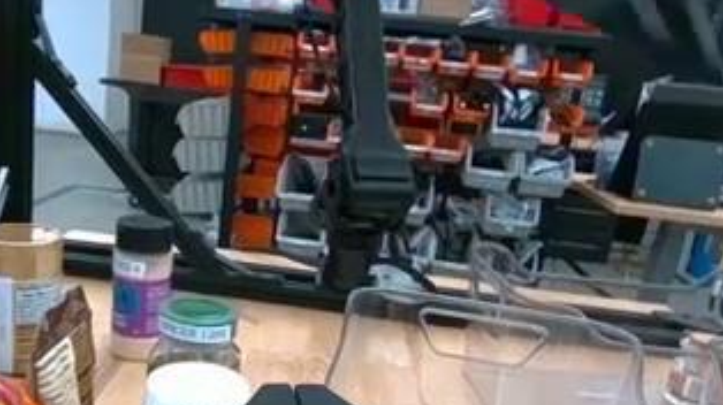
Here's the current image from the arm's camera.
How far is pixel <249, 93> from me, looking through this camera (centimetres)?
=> 279.2 centimetres
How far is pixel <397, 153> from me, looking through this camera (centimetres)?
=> 75.5 centimetres
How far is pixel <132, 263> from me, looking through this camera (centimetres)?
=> 55.1 centimetres
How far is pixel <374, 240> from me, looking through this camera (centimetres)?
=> 77.2 centimetres
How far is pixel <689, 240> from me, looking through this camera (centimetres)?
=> 276.2 centimetres
